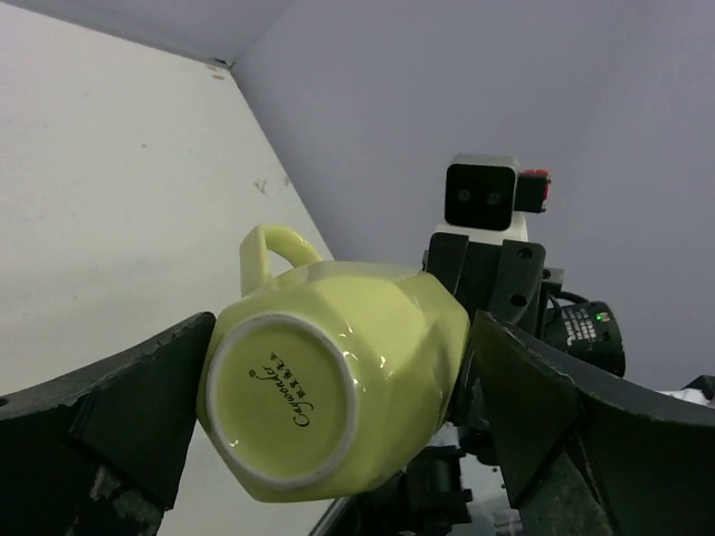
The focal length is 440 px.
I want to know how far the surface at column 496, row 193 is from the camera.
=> 260 mm.
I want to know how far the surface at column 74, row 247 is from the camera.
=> 426 mm.
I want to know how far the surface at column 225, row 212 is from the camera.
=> 626 mm.
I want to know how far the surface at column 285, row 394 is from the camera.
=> 110 mm.
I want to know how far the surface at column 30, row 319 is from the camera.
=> 366 mm.
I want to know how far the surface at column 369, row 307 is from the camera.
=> 120 mm.
